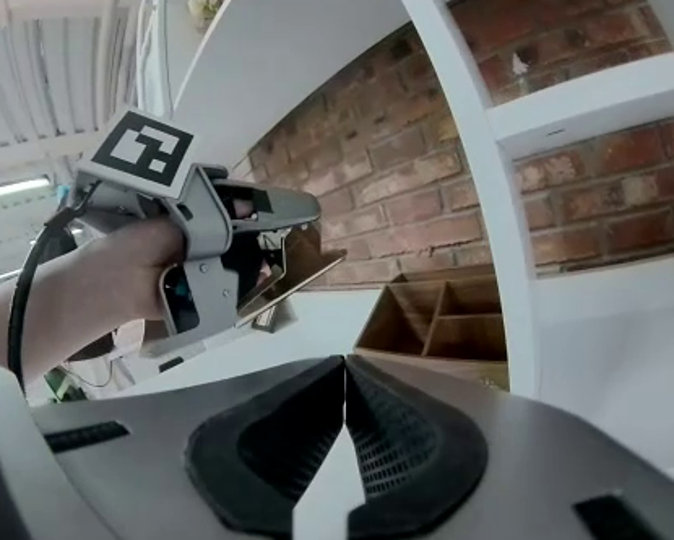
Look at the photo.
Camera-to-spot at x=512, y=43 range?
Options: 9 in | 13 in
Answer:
9 in
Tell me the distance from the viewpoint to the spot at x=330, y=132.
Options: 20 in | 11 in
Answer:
20 in
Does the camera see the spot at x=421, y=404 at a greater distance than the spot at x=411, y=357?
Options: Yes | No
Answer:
No
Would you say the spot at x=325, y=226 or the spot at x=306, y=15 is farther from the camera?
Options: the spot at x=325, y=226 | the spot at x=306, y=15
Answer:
the spot at x=325, y=226
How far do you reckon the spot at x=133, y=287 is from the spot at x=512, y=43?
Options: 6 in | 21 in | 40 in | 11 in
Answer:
21 in
